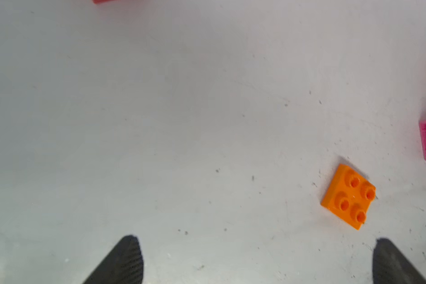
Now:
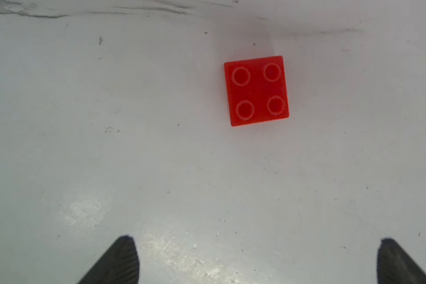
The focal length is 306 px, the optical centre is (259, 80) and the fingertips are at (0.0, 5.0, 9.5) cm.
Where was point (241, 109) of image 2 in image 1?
out of view
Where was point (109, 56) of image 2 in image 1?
out of view
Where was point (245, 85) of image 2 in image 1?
out of view
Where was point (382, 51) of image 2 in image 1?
out of view
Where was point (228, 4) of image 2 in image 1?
out of view
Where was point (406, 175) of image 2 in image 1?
[286, 40]
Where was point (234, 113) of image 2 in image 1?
out of view
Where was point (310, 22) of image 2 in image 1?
out of view
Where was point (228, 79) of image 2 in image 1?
out of view
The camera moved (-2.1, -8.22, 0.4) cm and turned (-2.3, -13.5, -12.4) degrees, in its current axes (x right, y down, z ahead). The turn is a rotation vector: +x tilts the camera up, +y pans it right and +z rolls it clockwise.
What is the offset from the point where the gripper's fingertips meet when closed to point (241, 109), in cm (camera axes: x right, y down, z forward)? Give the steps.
Same point in image 1: out of view, so can't triangulate
Depth by eye ≈ 15.7 cm
Right of the camera = (x - centre x) * depth / focal length = (241 - 259) * 15.7 / 306 = -0.9 cm
Down from the camera = (y - centre y) * depth / focal length = (109 - 80) * 15.7 / 306 = 1.5 cm
From the fingertips = (right, down, depth) - fingertips = (-0.9, 1.5, 15.7) - (0.0, 5.0, 9.5) = (-0.9, -3.5, 6.2) cm
Would closing now pinch that exact spot? no
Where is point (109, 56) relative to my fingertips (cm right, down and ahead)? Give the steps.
Same point in image 1: out of view, so can't triangulate
Depth by eye ≈ 16.3 cm
Right of the camera = (x - centre x) * depth / focal length = (109 - 259) * 16.3 / 306 = -8.0 cm
Down from the camera = (y - centre y) * depth / focal length = (56 - 80) * 16.3 / 306 = -1.3 cm
From the fingertips = (right, down, depth) - fingertips = (-8.0, -1.3, 16.3) - (0.0, 5.0, 9.5) = (-8.0, -6.3, 6.8) cm
Would closing now pinch that exact spot? no
